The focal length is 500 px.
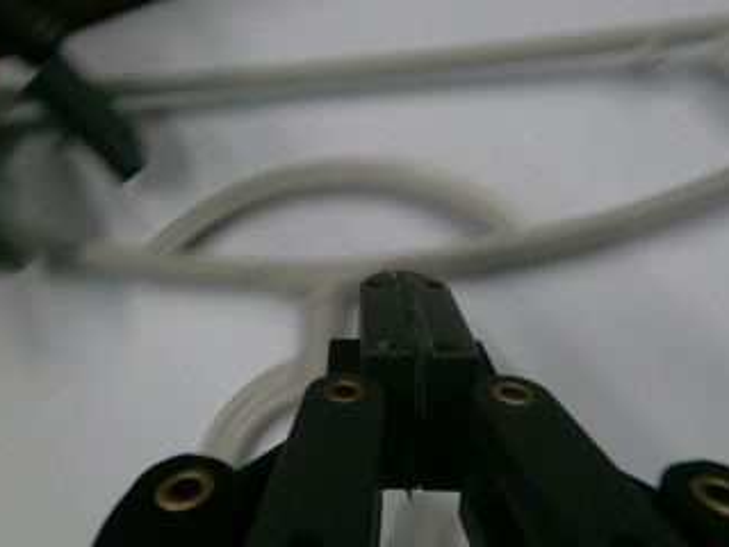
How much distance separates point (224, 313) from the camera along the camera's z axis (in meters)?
0.159

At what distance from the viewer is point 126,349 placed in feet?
0.510

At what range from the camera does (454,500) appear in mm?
98

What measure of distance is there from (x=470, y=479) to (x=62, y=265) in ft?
0.543

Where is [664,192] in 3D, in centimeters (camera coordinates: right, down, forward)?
(10.0, -2.7, 16.8)

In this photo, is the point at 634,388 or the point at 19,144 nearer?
the point at 634,388

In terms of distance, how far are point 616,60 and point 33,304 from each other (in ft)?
0.800

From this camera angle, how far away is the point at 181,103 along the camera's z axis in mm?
218

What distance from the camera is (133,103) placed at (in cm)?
22.3

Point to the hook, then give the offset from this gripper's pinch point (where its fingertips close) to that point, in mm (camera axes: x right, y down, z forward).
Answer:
(324, 181), offset (-20, -41, 72)

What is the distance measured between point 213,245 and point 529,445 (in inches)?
5.44

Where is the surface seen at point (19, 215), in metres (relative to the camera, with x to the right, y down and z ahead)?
(-0.137, -0.023, 0.191)

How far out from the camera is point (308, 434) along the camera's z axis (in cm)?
6.3

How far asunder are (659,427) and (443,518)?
7.0cm

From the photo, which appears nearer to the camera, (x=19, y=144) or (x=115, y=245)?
(x=115, y=245)

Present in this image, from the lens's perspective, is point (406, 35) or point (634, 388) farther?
point (406, 35)

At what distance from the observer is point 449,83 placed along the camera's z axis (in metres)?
0.208

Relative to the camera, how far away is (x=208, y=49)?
0.239 meters
